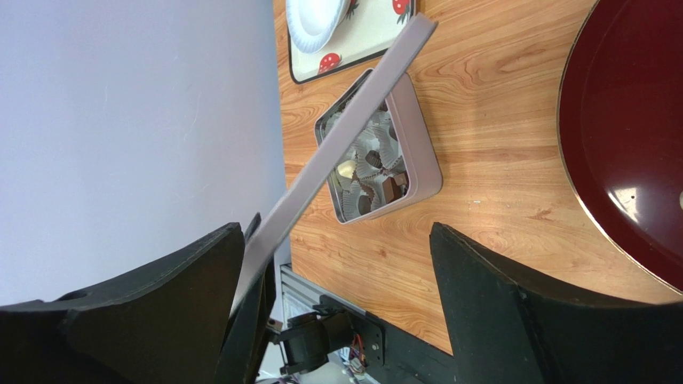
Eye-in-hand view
Need depth of point (134, 29) from the camera. Report lengths in inches. No need to be exact. Say it as you would aloud.
Twenty-eight inches.
Please report the distance between the lens and point (437, 301). Report lengths in inches. No need to be exact. Say it as you would aloud.
Nineteen inches.
Checking: how far is point (545, 52) from point (134, 29) (inches)? No need to be exact. Say it as you would aloud.
Twenty-nine inches.
Estimate the camera's range to point (158, 59). Report lengths in inches. No need to be exact. Say it as you would aloud.
Twenty-nine inches.
Which one is closer up, point (545, 52) or point (582, 34)?
Point (582, 34).
